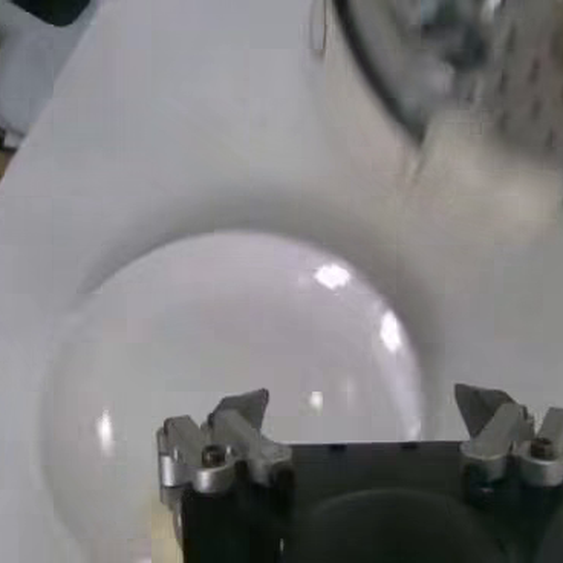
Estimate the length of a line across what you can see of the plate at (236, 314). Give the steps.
True size ≈ 29.7 cm
Opposite edges: (41, 454), (385, 300)
Size in pixels = √((385 - 41)² + (454 - 300)²) = 377 px
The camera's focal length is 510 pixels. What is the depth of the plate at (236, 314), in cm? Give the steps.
Distance from the camera = focal length · true size / size in pixels = 510 · 29.7 / 377 = 40.2 cm
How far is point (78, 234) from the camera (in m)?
0.41
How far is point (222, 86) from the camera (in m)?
0.43
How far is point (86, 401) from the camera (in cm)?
40.0
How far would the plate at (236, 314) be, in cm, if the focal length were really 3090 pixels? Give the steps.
Distance from the camera = focal length · true size / size in pixels = 3090 · 29.7 / 377 = 243.4 cm
